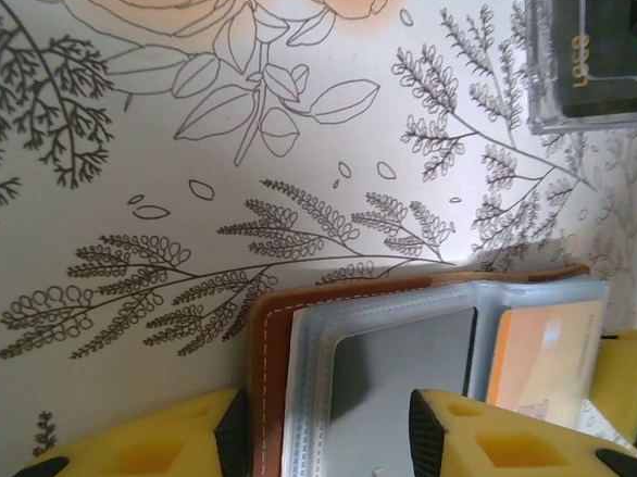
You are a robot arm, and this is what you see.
Operator: If the orange card at column 544, row 356 slides right in the image, does the sideways gap between it and the grey card at column 401, row 362 get smaller?
(1) yes
(2) no
Robot: 2
Operator: Which side of the grey card at column 401, row 362 needs a block so the orange card at column 544, row 356 can't slide sideways into it, right or left, from the camera's view?
(1) left
(2) right
Robot: 2
